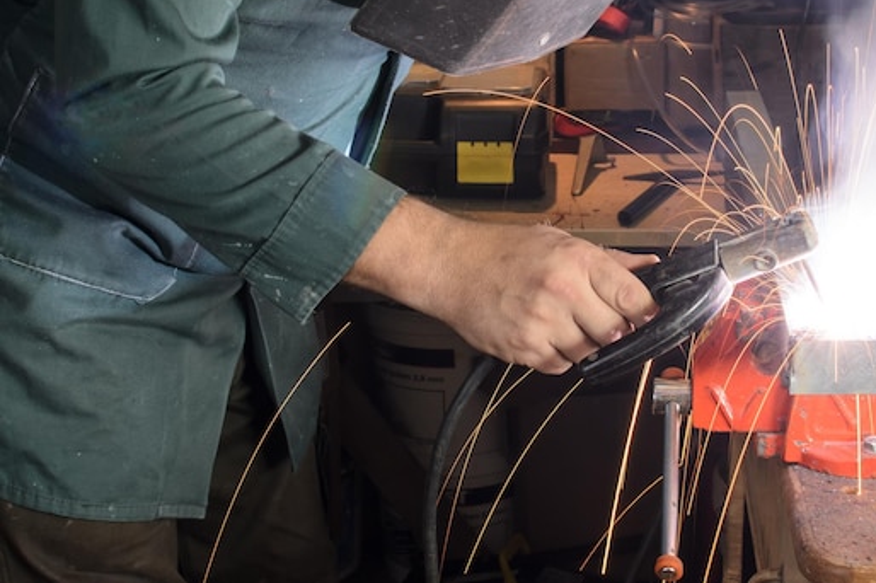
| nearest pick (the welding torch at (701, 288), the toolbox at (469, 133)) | welding torch |
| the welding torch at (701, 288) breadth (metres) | 0.046 |
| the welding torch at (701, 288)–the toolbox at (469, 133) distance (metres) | 0.717 |
